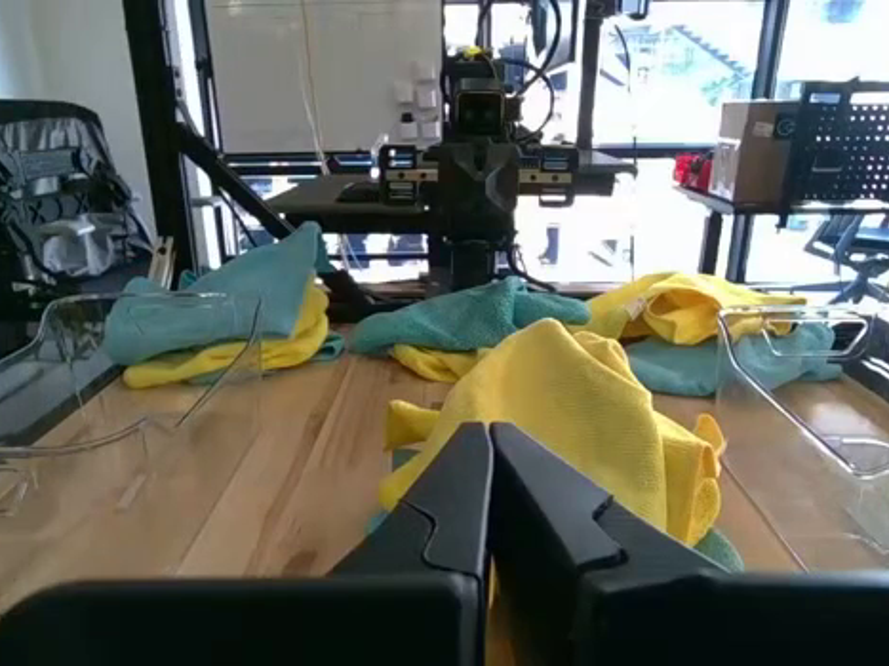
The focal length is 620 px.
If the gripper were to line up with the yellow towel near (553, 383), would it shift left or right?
right
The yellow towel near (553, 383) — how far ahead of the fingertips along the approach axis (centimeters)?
22.1 cm
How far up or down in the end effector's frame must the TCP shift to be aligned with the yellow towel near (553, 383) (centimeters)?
8.6 cm down
